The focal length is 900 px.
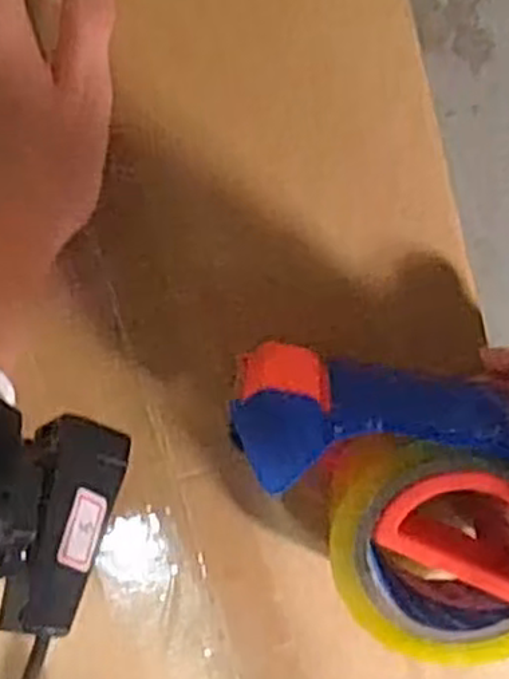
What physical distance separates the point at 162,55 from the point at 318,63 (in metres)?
0.068

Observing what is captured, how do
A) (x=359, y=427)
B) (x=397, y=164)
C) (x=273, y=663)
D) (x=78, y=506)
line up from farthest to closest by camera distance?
1. (x=273, y=663)
2. (x=397, y=164)
3. (x=359, y=427)
4. (x=78, y=506)

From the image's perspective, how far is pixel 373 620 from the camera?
388 millimetres

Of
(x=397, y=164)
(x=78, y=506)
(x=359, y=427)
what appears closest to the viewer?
(x=78, y=506)

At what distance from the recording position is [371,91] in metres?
0.391

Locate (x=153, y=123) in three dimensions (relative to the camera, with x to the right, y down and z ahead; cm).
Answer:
(-4.4, -9.3, 38.2)

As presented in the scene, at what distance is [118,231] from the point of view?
0.389 metres

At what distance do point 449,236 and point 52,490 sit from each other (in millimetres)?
213

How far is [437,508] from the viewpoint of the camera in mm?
445

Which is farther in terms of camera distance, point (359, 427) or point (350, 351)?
point (350, 351)

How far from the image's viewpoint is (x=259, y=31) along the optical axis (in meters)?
0.380

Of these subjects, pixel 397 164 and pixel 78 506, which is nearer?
pixel 78 506

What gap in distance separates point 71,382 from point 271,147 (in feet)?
0.446

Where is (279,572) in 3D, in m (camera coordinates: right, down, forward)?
(0.012, 0.110, 0.435)

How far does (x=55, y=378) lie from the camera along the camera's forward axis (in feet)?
1.298

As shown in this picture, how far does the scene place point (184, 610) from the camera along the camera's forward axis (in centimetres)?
43.4

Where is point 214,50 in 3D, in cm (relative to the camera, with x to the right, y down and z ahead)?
(-1.7, -12.5, 38.0)

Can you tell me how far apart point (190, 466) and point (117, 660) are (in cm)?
10.1

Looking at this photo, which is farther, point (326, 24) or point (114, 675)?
point (114, 675)

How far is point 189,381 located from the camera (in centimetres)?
41.0

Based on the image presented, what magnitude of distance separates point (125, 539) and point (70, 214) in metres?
0.159

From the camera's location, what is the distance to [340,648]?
44.6 centimetres

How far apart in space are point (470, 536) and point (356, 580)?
0.078 meters
